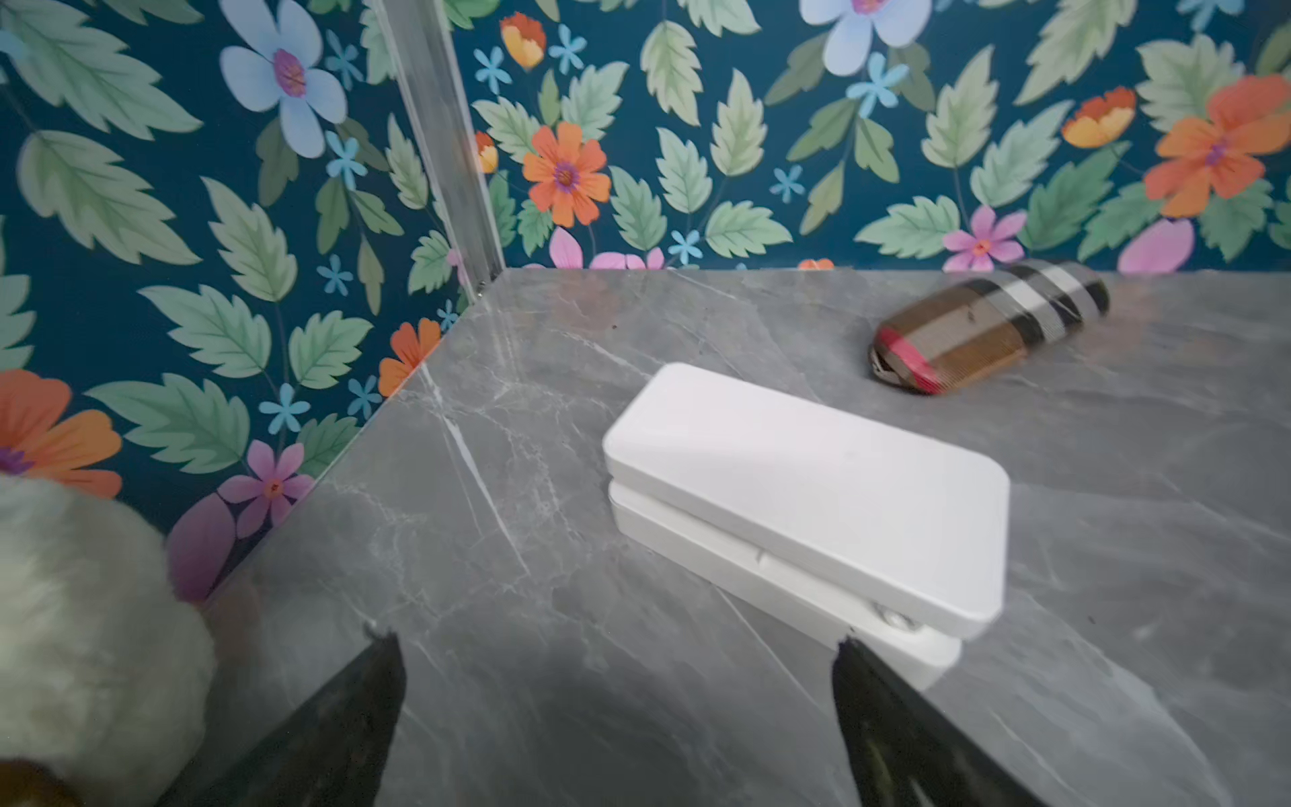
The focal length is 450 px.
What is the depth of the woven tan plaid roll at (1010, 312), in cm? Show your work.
Real size ≈ 15.1 cm
Edges: (874, 372), (1096, 275)
Apparent size = √((1096 − 874)² + (372 − 275)²) = 242 px
Distance = focal length × real size / apparent size = 450 × 15.1 / 242 = 28.1 cm
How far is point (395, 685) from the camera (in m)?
0.092
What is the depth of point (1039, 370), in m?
0.283
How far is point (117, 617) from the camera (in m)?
0.127
